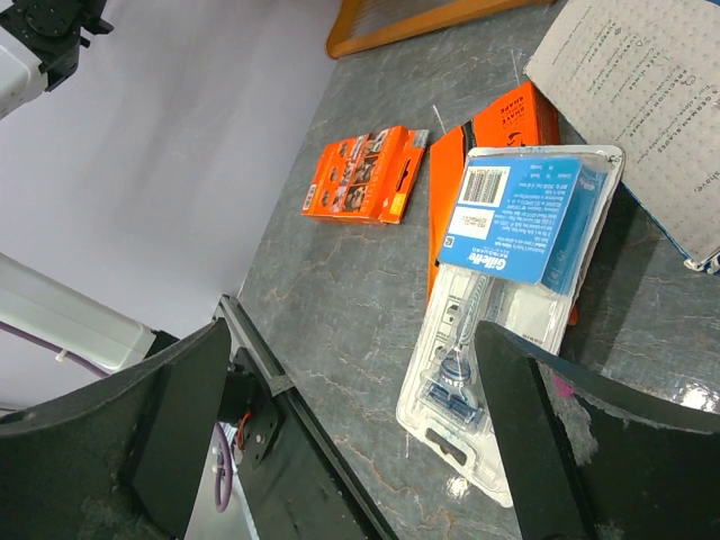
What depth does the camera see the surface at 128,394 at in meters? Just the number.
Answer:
0.086
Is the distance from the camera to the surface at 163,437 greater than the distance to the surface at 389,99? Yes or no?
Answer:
No
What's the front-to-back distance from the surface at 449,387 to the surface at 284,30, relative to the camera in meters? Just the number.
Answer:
0.464
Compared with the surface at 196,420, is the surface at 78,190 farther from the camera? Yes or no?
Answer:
Yes
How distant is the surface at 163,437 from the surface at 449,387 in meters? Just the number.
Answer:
0.201
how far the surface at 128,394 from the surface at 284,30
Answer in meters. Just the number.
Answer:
0.779
